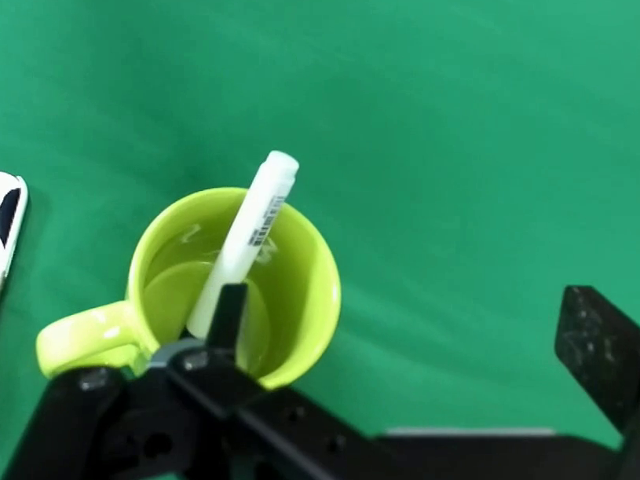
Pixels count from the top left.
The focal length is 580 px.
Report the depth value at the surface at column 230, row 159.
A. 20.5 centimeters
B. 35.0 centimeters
B
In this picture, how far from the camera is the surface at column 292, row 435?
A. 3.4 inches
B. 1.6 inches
A
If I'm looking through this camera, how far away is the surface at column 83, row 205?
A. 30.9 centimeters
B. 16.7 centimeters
A
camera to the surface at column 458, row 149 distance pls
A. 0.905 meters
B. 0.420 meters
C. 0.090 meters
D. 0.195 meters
B
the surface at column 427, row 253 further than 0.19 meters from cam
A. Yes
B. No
A
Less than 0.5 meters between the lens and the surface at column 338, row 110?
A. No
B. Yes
B
